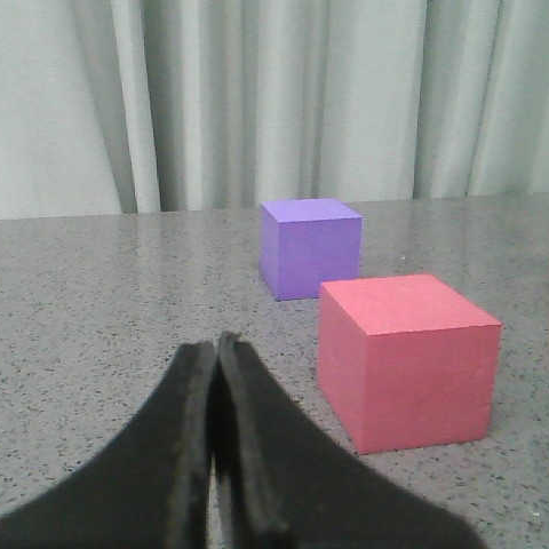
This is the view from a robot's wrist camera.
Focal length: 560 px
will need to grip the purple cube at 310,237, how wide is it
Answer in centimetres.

approx. 7.5 centimetres

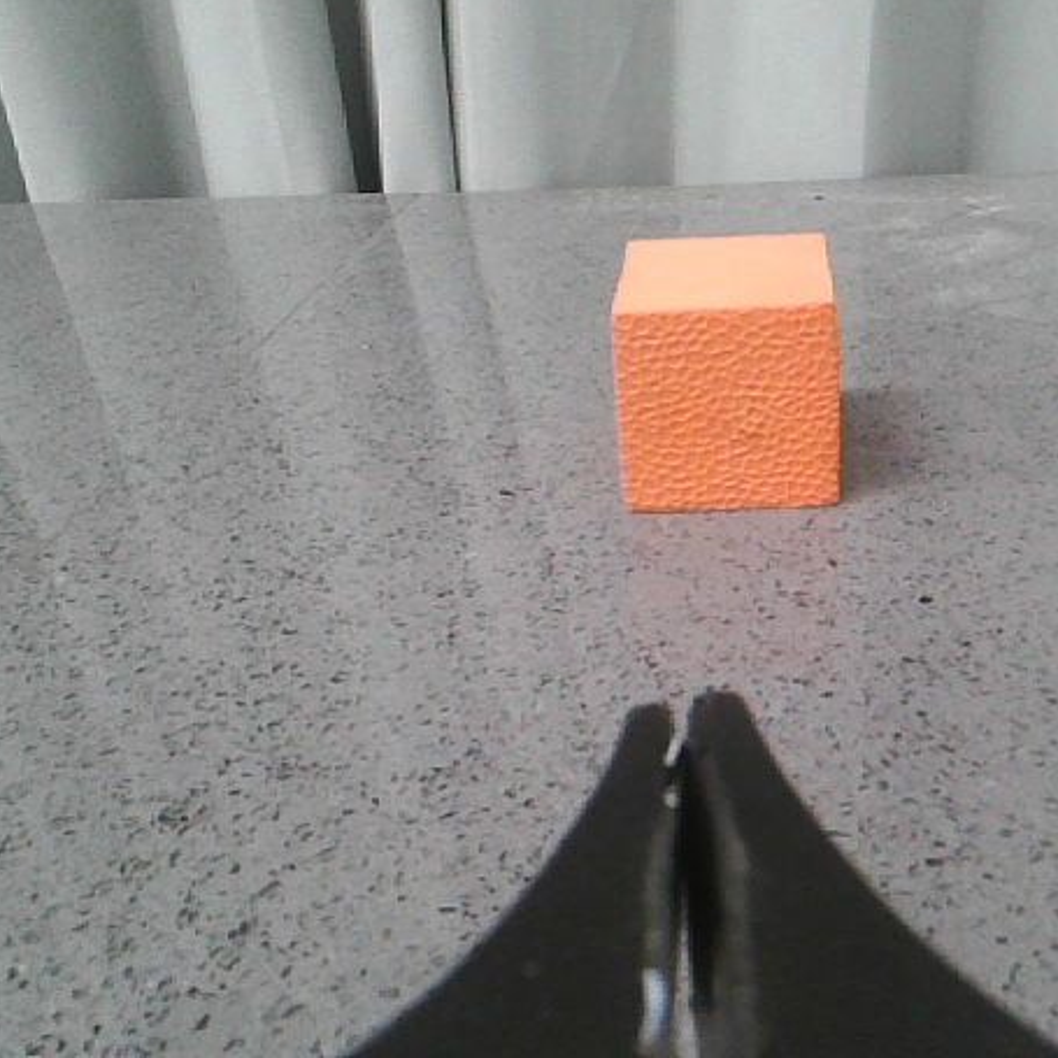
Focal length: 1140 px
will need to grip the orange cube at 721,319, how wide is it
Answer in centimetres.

approx. 5.8 centimetres

